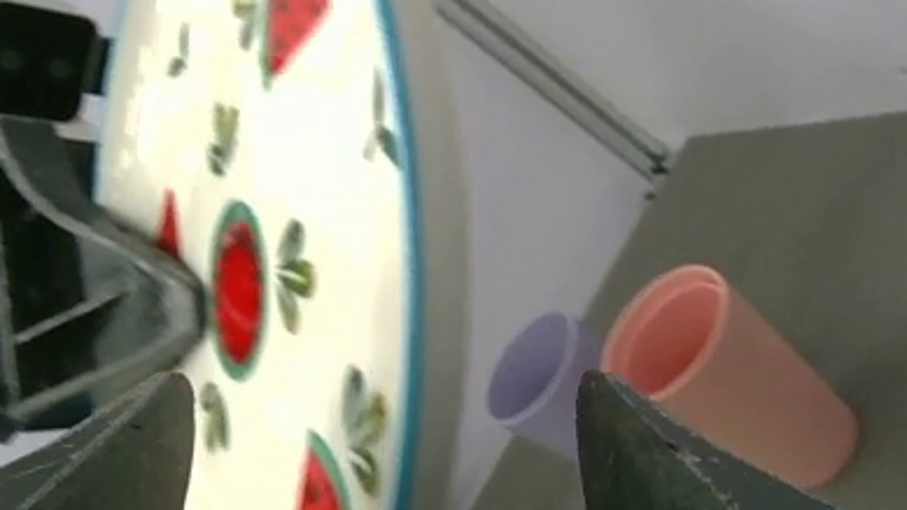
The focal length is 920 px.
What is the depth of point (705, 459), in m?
0.104
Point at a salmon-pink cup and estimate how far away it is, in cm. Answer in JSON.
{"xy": [658, 355], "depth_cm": 52.8}
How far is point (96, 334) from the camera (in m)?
0.265
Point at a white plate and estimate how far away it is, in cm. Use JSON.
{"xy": [280, 145], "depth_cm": 18.9}
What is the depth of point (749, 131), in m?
0.783
